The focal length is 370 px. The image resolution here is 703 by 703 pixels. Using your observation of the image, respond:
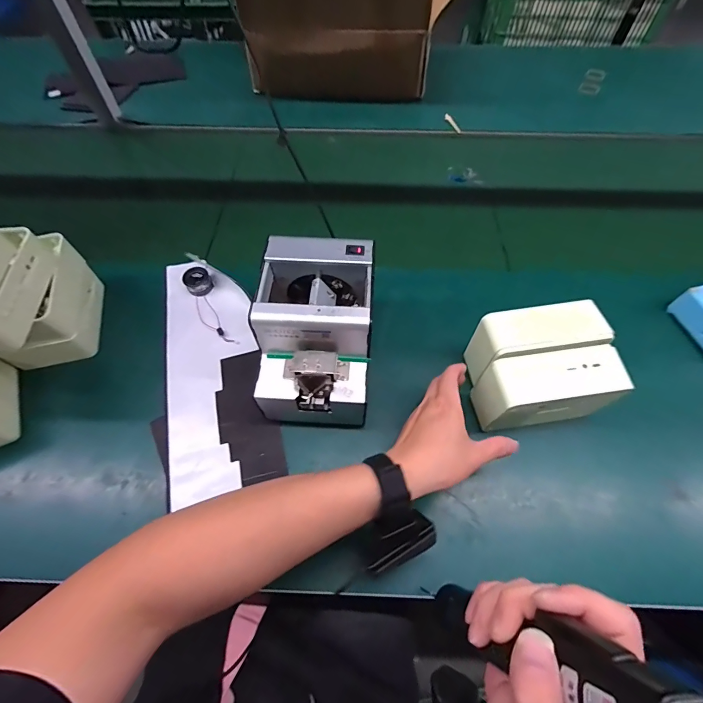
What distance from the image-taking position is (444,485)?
0.33 metres

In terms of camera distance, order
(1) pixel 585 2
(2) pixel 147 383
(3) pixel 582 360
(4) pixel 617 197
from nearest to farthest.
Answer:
(3) pixel 582 360 < (2) pixel 147 383 < (4) pixel 617 197 < (1) pixel 585 2

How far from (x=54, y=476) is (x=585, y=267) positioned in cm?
82.2

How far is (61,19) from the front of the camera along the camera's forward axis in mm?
630

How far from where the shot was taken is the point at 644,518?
425mm

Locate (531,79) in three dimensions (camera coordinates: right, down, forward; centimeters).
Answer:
(70.7, -106.8, 144.7)

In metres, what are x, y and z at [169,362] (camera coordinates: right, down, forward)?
(-0.250, 0.015, 0.504)

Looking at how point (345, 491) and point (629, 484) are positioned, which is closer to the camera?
point (345, 491)

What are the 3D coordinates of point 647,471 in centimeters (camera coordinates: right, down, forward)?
(36.5, 14.8, 45.4)

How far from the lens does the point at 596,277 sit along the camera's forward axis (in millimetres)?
605

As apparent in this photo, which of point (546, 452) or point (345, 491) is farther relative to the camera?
point (546, 452)

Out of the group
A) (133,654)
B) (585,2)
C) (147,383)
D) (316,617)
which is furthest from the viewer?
(585,2)

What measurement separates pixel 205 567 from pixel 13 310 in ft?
1.16

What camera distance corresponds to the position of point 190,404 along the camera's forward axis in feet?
1.56

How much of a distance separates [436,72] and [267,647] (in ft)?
5.82

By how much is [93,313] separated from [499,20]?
1.92 meters

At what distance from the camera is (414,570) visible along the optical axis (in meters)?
0.40

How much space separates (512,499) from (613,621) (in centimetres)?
23.7

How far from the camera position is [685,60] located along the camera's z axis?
52.61 inches

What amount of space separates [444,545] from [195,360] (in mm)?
392

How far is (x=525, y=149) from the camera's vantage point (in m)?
0.84

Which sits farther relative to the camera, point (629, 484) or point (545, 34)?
point (545, 34)

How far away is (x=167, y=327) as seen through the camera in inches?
21.15
